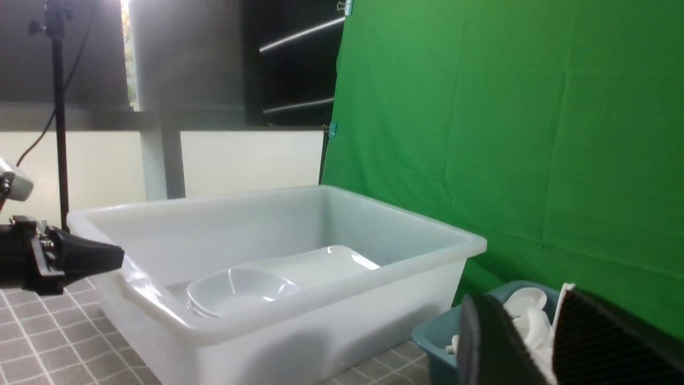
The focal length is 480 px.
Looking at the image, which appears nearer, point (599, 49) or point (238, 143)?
point (599, 49)

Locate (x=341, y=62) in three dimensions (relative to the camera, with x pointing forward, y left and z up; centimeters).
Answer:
(101.0, 2.0, 28.9)

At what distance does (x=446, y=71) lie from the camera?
0.822 meters

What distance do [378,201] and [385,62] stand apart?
10.38 inches

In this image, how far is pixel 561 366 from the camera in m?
0.102

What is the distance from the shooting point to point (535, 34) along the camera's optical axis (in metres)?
0.705

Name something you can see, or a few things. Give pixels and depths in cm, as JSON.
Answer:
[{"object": "green backdrop", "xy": [507, 133], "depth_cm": 75.2}]

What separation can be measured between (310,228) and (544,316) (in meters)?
0.498

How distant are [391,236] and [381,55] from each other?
347mm

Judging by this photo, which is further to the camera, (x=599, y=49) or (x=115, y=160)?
(x=115, y=160)

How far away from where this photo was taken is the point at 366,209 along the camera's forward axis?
92.2 centimetres

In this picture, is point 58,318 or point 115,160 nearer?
point 58,318

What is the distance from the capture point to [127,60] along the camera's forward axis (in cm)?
157.3

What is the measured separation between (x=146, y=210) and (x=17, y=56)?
0.913 metres

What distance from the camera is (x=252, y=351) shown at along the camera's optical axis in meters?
0.493

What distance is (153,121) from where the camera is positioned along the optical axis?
1649 mm

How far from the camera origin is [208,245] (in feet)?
2.753

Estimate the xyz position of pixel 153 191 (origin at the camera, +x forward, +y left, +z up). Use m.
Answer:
(1.773, 0.723, 0.036)
